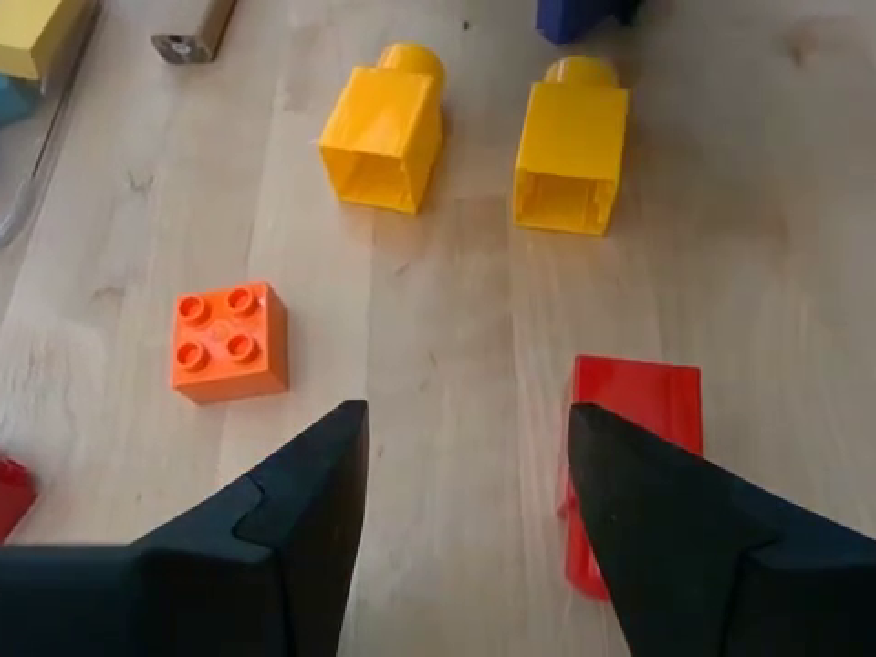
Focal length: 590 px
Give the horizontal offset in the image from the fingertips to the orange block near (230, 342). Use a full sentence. Centering the tool tip on the orange block near (230, 342) calls for a sideways translation of 0.067m to the left.
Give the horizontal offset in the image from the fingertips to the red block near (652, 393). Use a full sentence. Centering the tool tip on the red block near (652, 393) calls for a sideways translation of 0.049m to the right.
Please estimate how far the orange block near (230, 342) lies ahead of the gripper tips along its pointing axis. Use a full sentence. The orange block near (230, 342) lies ahead of the gripper tips, along the gripper axis, by 0.072m.
